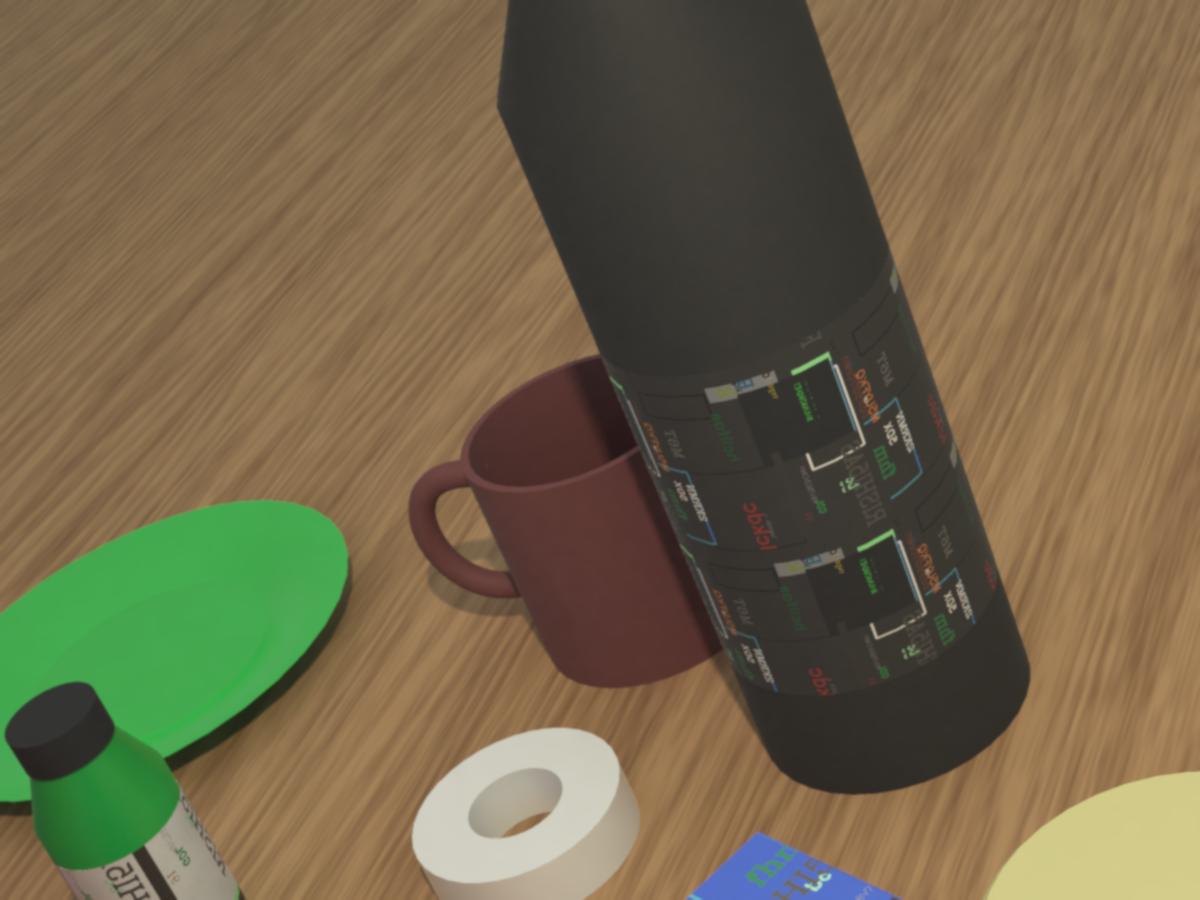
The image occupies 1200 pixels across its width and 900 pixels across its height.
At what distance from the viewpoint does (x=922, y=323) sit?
0.923m

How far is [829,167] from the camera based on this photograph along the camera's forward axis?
0.610 meters

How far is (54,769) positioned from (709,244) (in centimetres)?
25.7

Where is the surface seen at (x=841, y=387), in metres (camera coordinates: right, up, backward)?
(0.066, 0.017, -0.628)

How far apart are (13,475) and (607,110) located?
61.4 cm

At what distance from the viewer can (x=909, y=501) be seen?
652 mm

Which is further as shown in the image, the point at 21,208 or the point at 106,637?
the point at 21,208

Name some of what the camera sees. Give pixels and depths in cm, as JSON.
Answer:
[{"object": "bottle", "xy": [111, 805], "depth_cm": 69.0}, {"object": "mug", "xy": [574, 531], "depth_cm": 75.4}]

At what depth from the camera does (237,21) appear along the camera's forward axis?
64.23 inches

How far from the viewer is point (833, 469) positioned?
637mm

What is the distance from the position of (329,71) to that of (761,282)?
2.965 ft

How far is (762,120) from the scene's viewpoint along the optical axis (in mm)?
591

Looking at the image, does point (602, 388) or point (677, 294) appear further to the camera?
point (602, 388)

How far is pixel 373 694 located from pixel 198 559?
0.495 ft

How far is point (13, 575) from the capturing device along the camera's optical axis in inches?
40.44

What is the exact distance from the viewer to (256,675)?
2.813 feet

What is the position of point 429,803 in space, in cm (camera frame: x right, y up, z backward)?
(-5.5, -11.4, -74.0)

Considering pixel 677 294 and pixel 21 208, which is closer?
pixel 677 294
